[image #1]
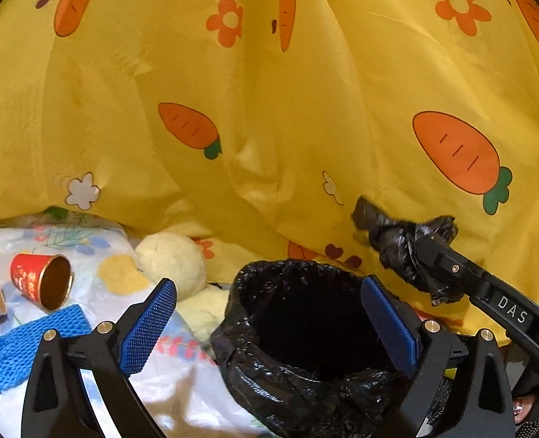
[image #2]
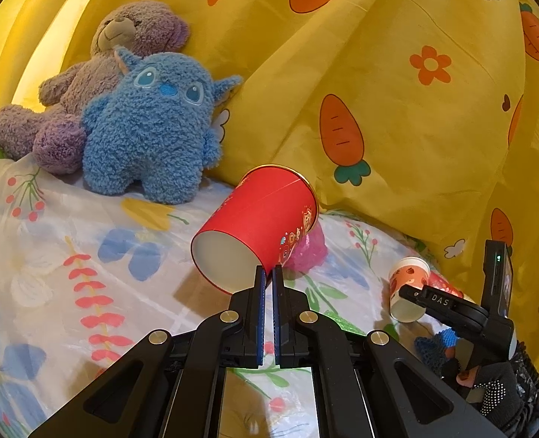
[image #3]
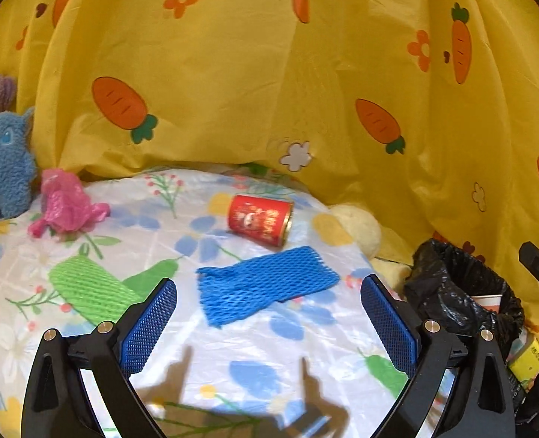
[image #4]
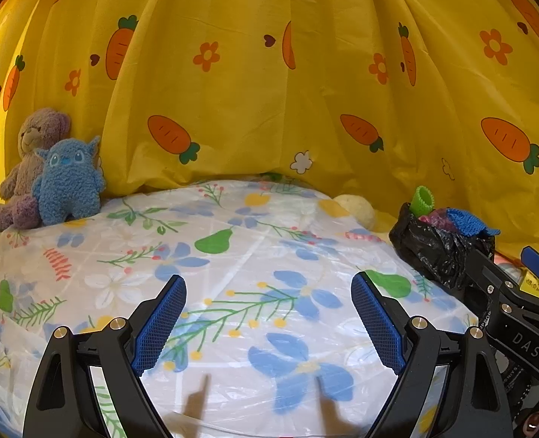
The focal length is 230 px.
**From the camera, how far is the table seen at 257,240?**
approximately 15.7 inches

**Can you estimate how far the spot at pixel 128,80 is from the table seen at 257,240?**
approximately 17.3 inches

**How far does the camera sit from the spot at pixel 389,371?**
approximately 6.7 inches

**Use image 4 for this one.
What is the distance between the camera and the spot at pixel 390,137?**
approximately 22.1 inches

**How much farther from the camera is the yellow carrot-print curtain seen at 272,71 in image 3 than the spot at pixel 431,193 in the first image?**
1.9 inches

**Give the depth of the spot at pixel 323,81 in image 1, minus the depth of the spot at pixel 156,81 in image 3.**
-2.2 inches

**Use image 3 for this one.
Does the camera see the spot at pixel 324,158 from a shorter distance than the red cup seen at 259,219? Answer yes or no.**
no

